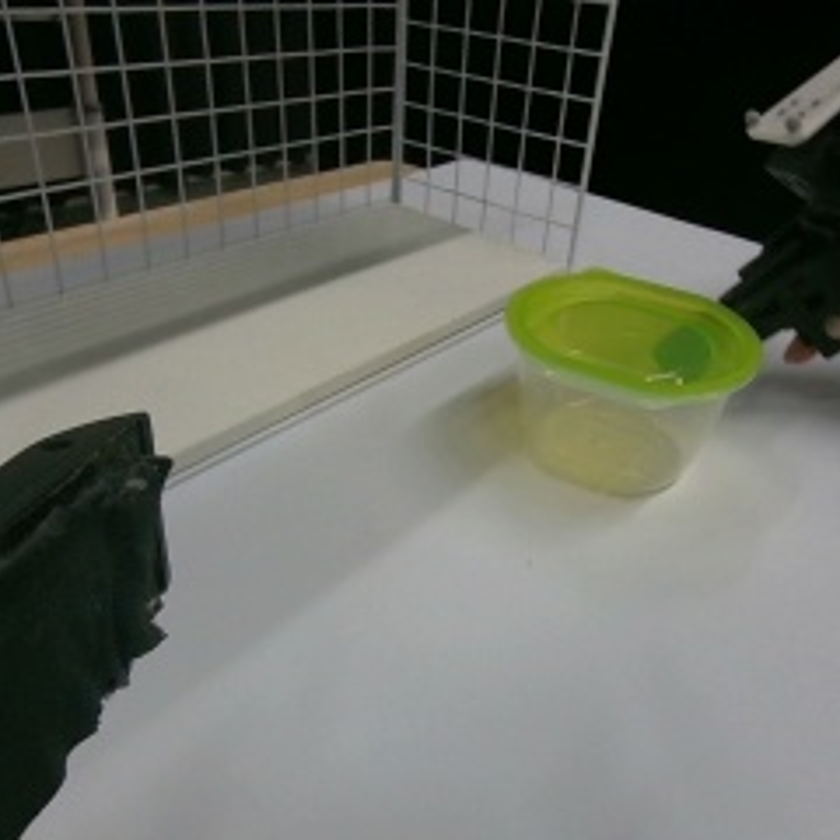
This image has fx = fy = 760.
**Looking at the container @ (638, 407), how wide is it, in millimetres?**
81mm

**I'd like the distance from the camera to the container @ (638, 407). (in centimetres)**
28.8cm

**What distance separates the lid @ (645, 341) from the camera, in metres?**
0.359m

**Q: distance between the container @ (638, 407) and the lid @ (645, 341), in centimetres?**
8.1cm

